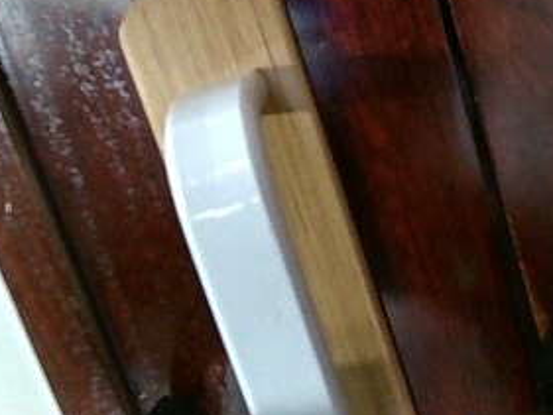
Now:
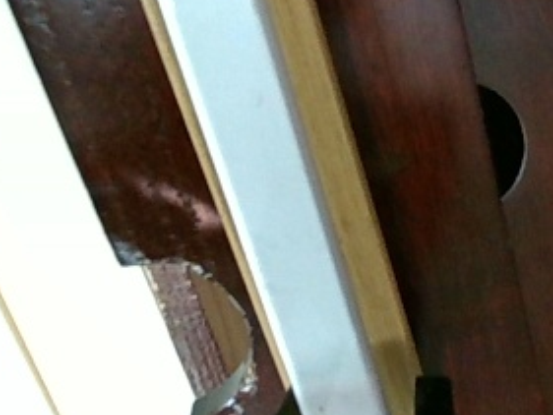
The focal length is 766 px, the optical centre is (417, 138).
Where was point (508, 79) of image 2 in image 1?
out of view
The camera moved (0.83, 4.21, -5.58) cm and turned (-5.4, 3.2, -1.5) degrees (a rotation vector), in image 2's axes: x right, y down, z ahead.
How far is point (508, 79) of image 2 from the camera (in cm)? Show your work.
Same point in image 1: out of view, so can't triangulate
Depth by eye ≈ 21.6 cm
